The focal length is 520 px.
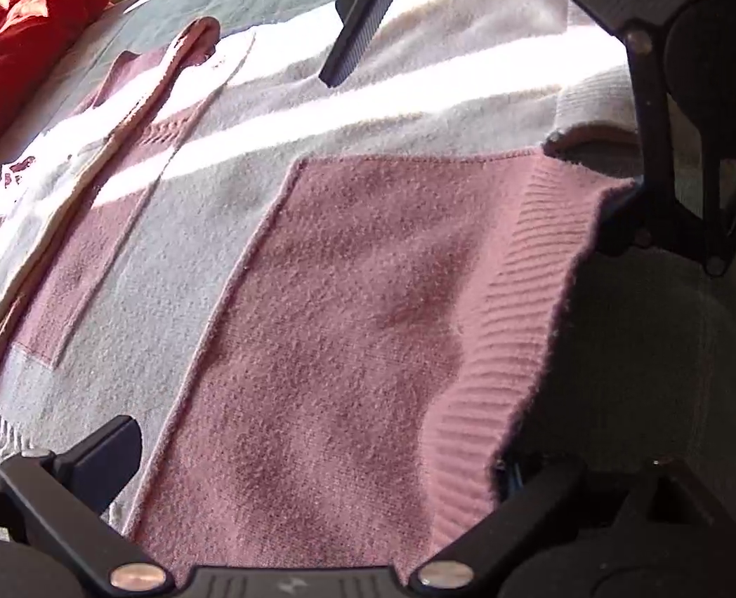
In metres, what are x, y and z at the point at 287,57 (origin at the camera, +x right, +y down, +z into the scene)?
(-0.050, -0.163, 0.324)

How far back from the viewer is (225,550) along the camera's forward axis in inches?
6.60

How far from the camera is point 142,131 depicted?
347 millimetres

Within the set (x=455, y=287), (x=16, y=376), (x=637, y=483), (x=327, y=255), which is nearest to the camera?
(x=637, y=483)

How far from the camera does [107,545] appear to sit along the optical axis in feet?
0.205

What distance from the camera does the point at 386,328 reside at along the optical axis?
0.616ft

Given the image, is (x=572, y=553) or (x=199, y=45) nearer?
(x=572, y=553)

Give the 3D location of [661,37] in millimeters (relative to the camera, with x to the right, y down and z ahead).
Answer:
(82, -69, 112)

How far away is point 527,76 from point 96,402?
266mm

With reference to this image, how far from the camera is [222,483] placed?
179 millimetres

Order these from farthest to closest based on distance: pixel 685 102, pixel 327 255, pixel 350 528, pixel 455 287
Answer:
pixel 327 255
pixel 455 287
pixel 350 528
pixel 685 102

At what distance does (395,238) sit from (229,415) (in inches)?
3.81

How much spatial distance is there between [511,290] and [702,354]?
77 mm

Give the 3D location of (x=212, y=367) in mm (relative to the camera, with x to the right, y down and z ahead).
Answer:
(-65, 29, 211)

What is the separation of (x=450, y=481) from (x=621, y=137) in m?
0.161

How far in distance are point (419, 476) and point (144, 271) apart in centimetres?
18.4

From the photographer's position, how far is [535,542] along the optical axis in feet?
0.243

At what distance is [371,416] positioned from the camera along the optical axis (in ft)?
0.569

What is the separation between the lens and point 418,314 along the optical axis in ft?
0.612

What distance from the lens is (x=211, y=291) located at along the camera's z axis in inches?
9.12

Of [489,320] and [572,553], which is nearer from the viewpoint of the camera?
[572,553]

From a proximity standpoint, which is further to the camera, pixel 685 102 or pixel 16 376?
pixel 16 376

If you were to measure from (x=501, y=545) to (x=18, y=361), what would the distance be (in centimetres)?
30.8
